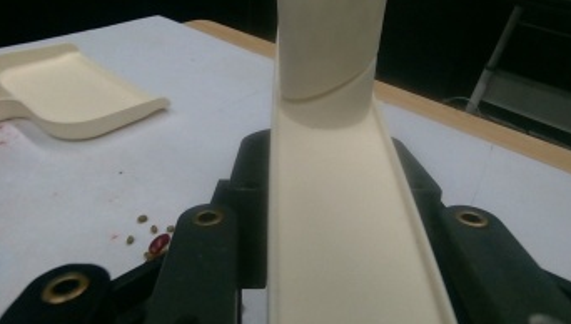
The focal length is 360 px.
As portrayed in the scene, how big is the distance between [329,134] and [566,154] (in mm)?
428

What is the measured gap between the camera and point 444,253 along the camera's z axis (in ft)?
0.226

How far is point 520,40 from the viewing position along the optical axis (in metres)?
1.339

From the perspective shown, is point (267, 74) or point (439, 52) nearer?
point (267, 74)

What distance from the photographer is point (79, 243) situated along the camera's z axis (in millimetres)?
218

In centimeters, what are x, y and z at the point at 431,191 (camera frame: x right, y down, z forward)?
(3.3, 0.7, 8.2)

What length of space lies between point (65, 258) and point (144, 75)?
246 millimetres

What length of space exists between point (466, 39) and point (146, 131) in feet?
5.069

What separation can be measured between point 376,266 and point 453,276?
13 mm

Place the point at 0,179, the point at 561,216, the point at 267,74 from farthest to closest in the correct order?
the point at 267,74
the point at 561,216
the point at 0,179

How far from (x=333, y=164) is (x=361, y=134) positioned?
1.3cm

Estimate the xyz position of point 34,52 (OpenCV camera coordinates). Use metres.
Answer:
(-0.269, -0.117, 0.384)

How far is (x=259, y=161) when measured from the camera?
0.093 meters

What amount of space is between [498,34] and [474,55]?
12.0 cm

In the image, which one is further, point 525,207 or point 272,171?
point 525,207

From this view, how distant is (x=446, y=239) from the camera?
69 mm

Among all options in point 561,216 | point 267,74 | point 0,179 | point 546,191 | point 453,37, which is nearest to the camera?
point 0,179

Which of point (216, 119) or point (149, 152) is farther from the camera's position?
point (216, 119)

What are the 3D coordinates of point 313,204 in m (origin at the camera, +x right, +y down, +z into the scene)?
(0.006, 0.009, 0.078)

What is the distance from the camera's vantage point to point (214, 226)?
7.0 cm

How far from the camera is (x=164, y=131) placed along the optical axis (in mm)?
320

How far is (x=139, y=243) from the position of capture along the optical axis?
22.3 centimetres

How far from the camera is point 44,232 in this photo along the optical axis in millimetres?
221
